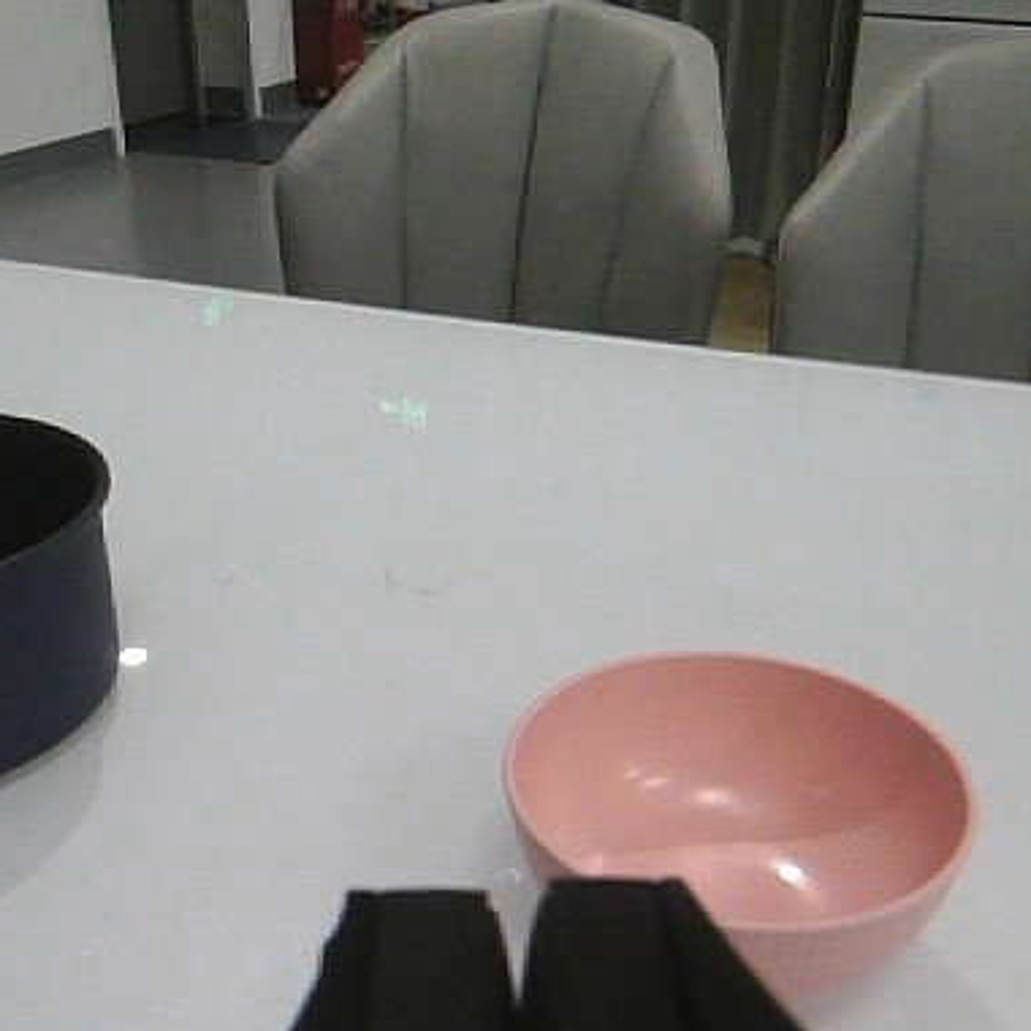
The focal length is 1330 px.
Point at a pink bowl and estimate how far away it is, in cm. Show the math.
Position in the image: (755, 780)
Edge pixels: (541, 703), (940, 900)
Apparent size = √((940 - 541)² + (900 - 703)²) = 445 px
Physical size ≈ 13.6 cm
Depth = focal length · physical size / apparent size = 1330 · 13.6 / 445 = 40.6 cm
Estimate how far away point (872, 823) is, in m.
0.423
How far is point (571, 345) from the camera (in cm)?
91.6
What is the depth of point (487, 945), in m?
0.107
